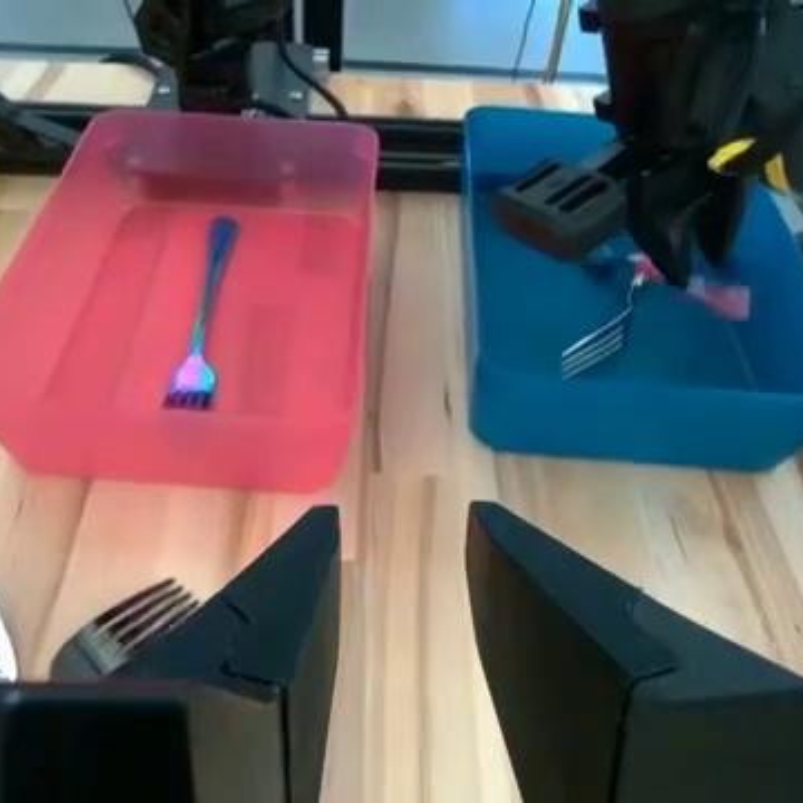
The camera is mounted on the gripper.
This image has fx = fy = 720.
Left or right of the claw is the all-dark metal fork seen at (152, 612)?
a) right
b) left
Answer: b
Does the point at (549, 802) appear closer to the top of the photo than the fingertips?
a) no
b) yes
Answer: a
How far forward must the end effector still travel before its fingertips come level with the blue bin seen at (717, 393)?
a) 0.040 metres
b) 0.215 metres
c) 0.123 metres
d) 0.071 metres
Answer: b
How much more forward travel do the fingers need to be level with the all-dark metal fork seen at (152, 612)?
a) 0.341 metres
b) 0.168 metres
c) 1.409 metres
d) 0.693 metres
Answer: b
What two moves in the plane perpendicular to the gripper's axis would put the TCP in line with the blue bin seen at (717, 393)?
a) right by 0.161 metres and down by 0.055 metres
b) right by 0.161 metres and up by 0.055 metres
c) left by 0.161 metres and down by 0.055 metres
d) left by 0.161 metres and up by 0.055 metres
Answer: a
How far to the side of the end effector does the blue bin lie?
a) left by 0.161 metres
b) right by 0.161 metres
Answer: b
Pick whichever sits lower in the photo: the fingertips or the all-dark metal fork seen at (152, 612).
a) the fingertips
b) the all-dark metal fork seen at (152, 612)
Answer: b
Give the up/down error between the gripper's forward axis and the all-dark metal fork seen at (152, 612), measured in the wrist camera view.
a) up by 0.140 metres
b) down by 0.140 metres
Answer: b
